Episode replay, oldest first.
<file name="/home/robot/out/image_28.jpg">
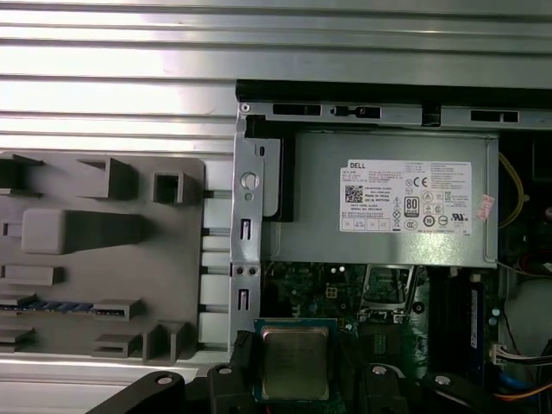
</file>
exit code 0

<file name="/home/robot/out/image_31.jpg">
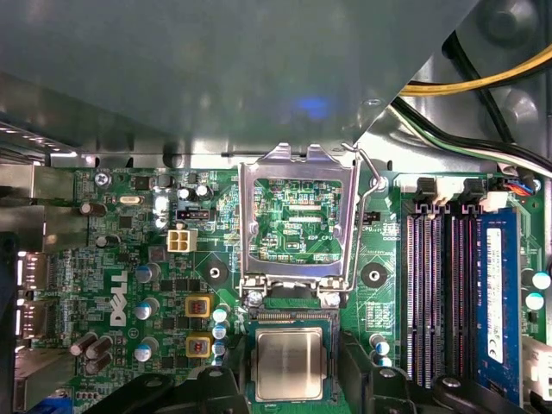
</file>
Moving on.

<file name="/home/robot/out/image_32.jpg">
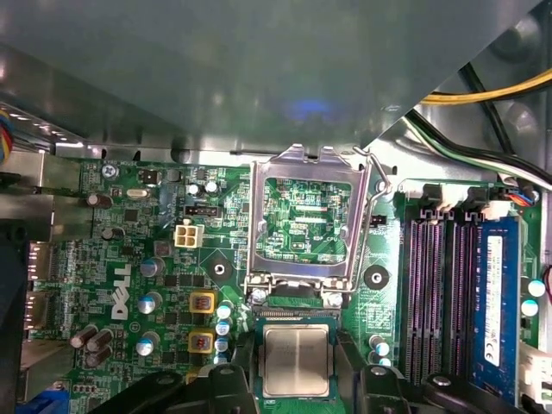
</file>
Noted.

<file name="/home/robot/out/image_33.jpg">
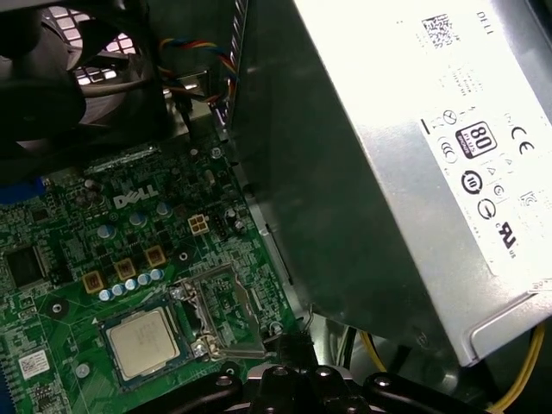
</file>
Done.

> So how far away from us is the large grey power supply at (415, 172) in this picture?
9.1 centimeters
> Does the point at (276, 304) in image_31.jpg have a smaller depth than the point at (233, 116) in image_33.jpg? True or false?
true
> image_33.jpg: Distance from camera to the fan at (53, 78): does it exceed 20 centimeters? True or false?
false
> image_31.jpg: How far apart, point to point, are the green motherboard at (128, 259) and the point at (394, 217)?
12.9 centimeters
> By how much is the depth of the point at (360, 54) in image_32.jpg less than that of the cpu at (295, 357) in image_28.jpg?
7.5 centimeters
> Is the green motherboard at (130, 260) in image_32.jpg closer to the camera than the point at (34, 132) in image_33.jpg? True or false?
false
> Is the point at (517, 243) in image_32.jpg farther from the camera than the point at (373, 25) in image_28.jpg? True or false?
false
